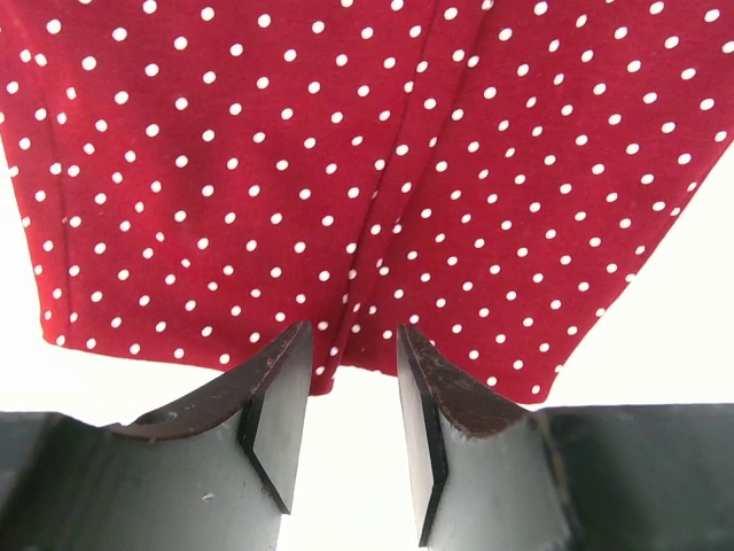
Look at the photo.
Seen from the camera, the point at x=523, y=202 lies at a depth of 169 mm.
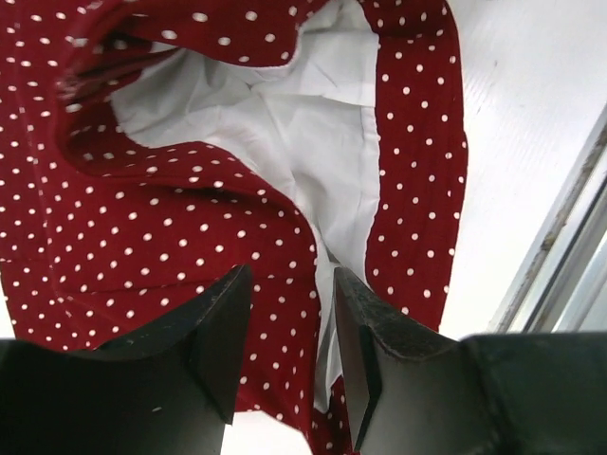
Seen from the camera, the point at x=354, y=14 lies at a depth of 183 mm.
